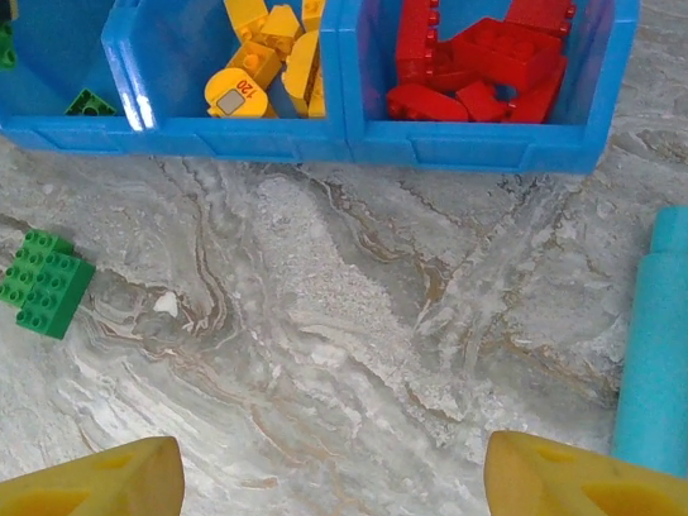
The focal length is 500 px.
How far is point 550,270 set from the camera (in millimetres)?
321

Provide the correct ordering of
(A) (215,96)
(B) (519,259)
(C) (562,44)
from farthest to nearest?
(A) (215,96), (C) (562,44), (B) (519,259)

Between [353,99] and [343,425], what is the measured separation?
0.204 meters

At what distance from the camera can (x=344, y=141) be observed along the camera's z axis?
1.070ft

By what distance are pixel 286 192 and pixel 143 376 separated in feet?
0.570

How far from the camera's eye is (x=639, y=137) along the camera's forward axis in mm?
340

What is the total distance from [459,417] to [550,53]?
23.5cm

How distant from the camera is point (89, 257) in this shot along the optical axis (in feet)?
1.322

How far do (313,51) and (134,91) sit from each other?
0.135 metres

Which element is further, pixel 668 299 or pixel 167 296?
pixel 167 296

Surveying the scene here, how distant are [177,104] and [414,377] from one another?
0.264 meters

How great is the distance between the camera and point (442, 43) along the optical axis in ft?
1.184

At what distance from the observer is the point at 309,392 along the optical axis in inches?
12.81

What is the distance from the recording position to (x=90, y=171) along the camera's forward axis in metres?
0.437

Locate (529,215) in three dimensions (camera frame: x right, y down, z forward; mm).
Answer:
(125, -28, 337)

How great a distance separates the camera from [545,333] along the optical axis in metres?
0.308

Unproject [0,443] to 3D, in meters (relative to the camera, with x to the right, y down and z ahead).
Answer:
(-0.261, 0.141, 0.360)

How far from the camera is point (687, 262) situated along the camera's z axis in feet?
0.908

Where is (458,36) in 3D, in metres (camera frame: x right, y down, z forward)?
(0.077, -0.150, 0.339)

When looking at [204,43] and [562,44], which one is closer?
[562,44]

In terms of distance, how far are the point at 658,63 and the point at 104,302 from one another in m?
0.448

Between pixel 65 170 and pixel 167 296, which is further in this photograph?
pixel 65 170

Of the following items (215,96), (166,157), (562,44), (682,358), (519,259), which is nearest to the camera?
(682,358)
